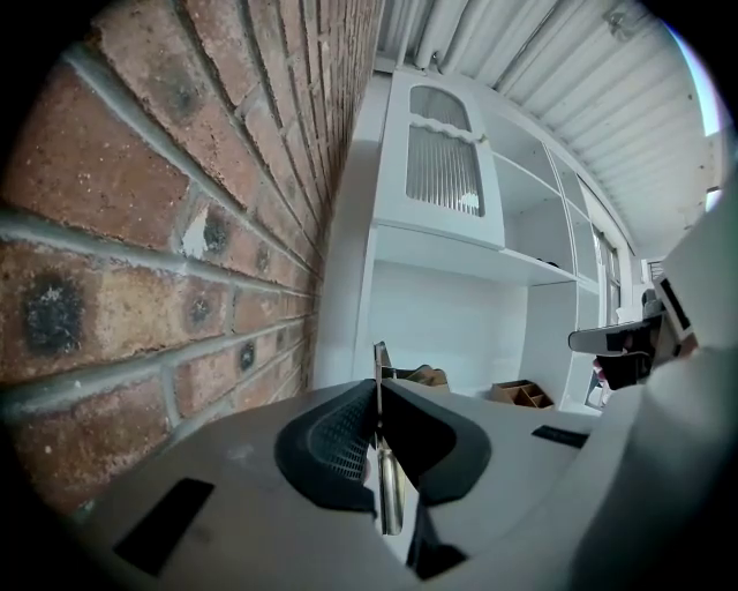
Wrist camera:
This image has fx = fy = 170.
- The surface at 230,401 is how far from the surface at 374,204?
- 344 millimetres
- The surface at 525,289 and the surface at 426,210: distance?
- 807 millimetres
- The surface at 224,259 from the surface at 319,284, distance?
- 418 millimetres
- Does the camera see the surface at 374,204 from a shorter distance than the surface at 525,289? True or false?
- true
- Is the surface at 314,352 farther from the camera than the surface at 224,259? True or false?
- true
